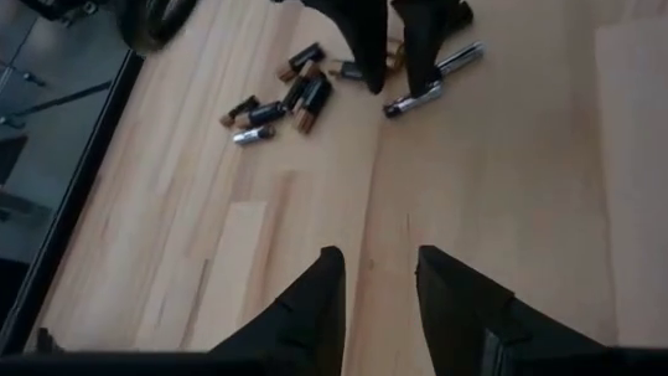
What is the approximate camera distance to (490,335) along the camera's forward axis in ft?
0.20

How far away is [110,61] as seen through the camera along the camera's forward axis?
2881 mm

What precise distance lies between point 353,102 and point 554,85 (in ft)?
0.47

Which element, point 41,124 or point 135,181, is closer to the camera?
point 135,181

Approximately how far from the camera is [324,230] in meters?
0.29

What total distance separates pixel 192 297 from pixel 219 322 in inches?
1.60

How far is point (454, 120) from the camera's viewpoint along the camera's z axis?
0.27 metres

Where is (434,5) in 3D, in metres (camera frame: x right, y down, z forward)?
(0.050, -0.090, 0.199)

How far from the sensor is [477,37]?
28.8 centimetres

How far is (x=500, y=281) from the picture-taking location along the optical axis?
213 millimetres

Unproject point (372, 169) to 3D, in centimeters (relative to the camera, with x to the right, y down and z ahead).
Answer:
(2.7, -1.3, 28.7)

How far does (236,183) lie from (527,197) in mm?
237

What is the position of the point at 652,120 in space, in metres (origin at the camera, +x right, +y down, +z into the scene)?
(0.167, -0.035, 0.208)

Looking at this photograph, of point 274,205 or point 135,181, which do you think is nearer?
point 274,205

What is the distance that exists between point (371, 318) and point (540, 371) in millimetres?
201

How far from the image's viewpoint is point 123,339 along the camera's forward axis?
347 millimetres

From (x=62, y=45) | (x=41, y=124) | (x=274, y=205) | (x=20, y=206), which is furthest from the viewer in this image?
(x=62, y=45)

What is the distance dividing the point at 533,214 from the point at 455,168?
0.06 m

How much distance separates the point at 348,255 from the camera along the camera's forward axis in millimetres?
268

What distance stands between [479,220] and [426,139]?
0.07m

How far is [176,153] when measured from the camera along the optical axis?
42.5cm

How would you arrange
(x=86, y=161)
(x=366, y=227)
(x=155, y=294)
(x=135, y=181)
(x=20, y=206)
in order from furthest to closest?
(x=20, y=206) → (x=86, y=161) → (x=135, y=181) → (x=155, y=294) → (x=366, y=227)

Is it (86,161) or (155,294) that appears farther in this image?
(86,161)
